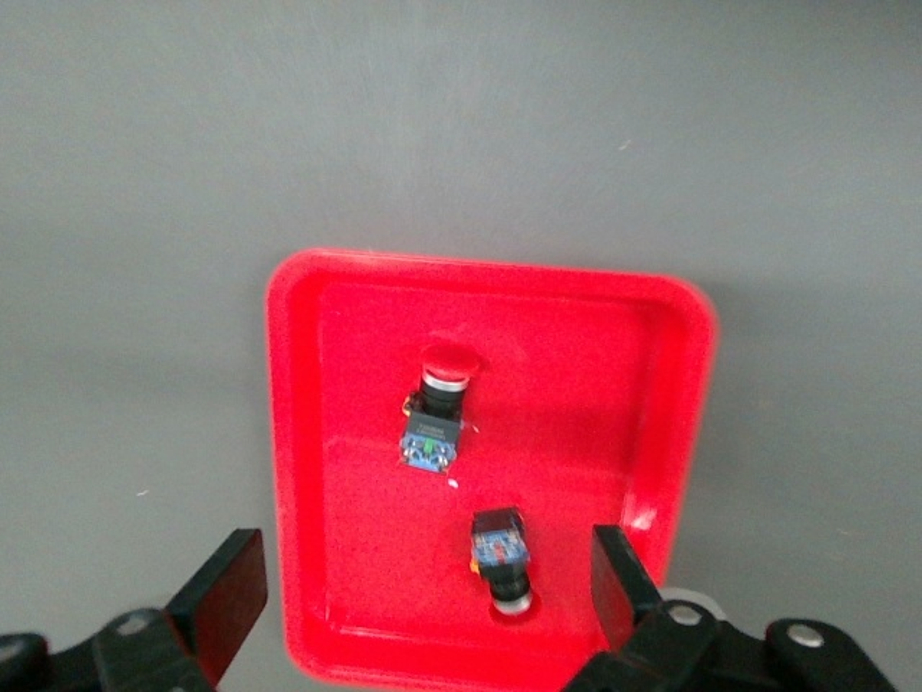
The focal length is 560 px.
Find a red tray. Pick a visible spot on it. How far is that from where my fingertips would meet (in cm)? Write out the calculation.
Where the fingertips would meet: at (430, 563), depth: about 16.4 cm
Red tray: at (584, 402), depth: about 36.7 cm
Ahead = object depth - fingertip depth = 36.7 - 16.4 = 20.3 cm
Right of the fingertips: about 8.8 cm
Down from the fingertips: about -2.9 cm
Straight-line distance = sqrt(ahead^2 + right^2 + down^2) = sqrt(20.3^2 + 8.8^2 + (-2.9)^2) = 22.3 cm
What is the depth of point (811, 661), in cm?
9.0
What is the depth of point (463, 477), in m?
0.393
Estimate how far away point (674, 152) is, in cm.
31.7
